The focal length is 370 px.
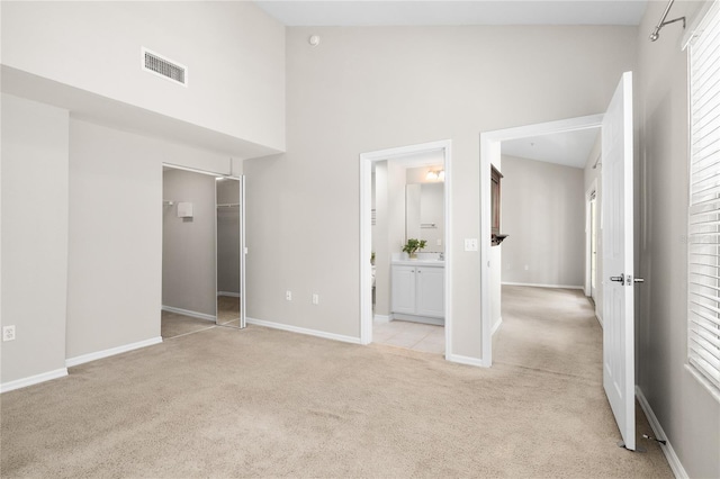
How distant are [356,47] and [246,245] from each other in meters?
2.80

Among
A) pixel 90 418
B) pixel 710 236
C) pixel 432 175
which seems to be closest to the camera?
pixel 710 236

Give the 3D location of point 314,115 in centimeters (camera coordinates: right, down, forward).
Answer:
(-54, -146, 432)

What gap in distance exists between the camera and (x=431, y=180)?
5.76 m

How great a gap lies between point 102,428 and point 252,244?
2.87 m

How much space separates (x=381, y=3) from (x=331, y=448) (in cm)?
360

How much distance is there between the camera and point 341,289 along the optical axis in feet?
13.7

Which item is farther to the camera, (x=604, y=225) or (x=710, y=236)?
(x=604, y=225)

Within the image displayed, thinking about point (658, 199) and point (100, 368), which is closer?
point (658, 199)

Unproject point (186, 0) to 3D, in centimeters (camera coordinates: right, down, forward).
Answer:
(-157, -217, 333)

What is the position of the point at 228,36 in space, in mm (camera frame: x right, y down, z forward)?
(-1343, -2081, 3762)

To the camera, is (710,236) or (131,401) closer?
(710,236)

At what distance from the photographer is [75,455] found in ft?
6.46

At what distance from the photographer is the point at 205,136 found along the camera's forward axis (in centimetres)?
385

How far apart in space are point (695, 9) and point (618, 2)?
47.1 inches

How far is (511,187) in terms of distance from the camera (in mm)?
9406

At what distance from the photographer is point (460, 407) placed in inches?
98.6

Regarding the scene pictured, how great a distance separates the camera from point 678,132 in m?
1.82

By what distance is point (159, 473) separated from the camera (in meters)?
1.81

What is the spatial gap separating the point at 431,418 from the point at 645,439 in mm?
1208

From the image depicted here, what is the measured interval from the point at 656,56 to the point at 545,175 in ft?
24.4

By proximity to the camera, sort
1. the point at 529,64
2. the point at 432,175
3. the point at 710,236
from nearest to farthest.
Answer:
the point at 710,236
the point at 529,64
the point at 432,175

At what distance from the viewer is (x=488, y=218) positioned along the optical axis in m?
3.28
